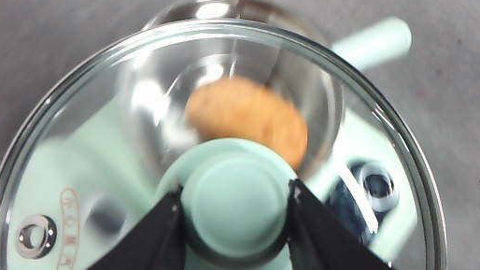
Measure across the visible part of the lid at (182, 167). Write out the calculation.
True size ≈ 15.1 cm
Endpoints: (2, 166), (428, 170)
Apparent size = √((428 − 2)² + (170 − 166)²) = 426 px
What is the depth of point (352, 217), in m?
0.313
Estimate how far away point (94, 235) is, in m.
0.169
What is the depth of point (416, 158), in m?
0.158
